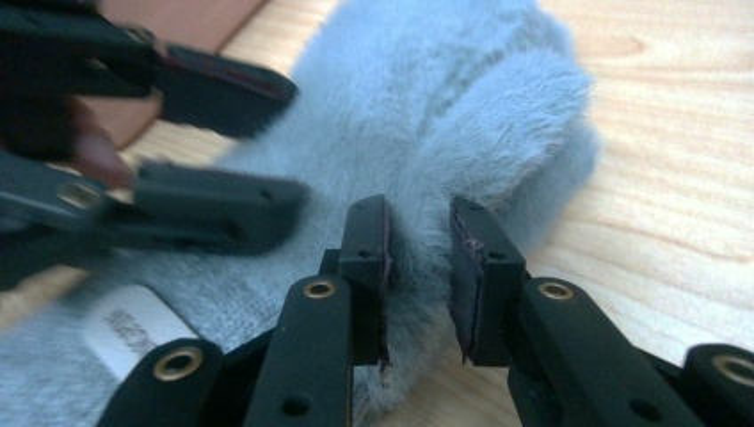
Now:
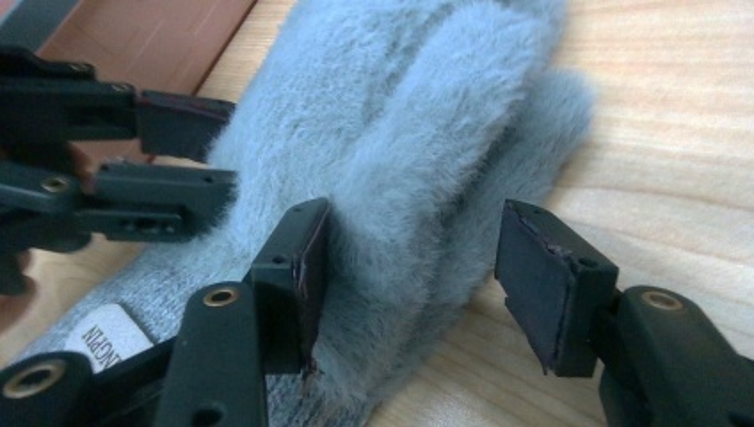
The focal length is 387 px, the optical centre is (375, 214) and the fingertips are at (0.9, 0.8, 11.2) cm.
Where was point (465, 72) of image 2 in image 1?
[512, 109]
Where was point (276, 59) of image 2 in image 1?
[335, 55]
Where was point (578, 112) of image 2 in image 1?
[588, 159]
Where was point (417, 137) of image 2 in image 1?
[457, 157]
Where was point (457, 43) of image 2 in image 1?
[511, 82]
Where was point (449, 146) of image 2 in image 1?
[482, 173]
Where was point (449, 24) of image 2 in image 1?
[507, 63]
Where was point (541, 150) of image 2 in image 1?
[557, 185]
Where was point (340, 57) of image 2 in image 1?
[404, 73]
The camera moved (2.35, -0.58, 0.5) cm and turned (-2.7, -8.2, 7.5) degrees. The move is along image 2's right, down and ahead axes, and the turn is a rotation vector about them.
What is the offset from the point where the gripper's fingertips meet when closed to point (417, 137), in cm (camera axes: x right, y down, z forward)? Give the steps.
In image 1: (457, 157)
Lens distortion: small
With the camera's turn undone = (457, 157) rotated by (2.7, 8.2, -7.5) degrees = (508, 121)
Disparity in x = 508 - 417 = 91 px
Pixels from centre = 508 - 375 = 133 px
Depth = (focal length · move right - pixels from centre · move ahead) / disparity = (387 · 2.35 - 133 · 0.5) / 91 = (909.45 - 66.5) / 91 = 842.95 / 91 = 9.3 cm
Right of the camera = (x - centre x) · depth / focal length = (417 - 375) · 9.3 / 387 = 1.0 cm
Down from the camera = (y - centre y) · depth / focal length = (137 - 214) · 9.3 / 387 = -1.9 cm
From the fingertips = (right, down, depth) - fingertips = (1.0, -1.9, 9.3) - (0.9, 0.8, 11.2) = (0.1, -2.7, -1.9) cm
Between the fingers? no
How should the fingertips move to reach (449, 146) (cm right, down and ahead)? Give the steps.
In image 1: (482, 173)
Lens distortion: small
With the camera's turn undone = (482, 173) rotated by (2.7, 8.2, -7.5) degrees = (537, 134)
Disparity in x = 537 - 449 = 88 px
Pixels from centre = 537 - 375 = 162 px
Depth = (focal length · move right - pixels from centre · move ahead) / disparity = (387 · 2.35 - 162 · 0.5) / 88 = (909.45 - 81) / 88 = 828.45 / 88 = 9.4 cm
Right of the camera = (x - centre x) · depth / focal length = (449 - 375) · 9.4 / 387 = 1.8 cm
Down from the camera = (y - centre y) · depth / focal length = (146 - 214) · 9.4 / 387 = -1.7 cm
From the fingertips = (right, down, depth) - fingertips = (1.8, -1.7, 9.4) - (0.9, 0.8, 11.2) = (0.9, -2.5, -1.8) cm
Between the fingers? no
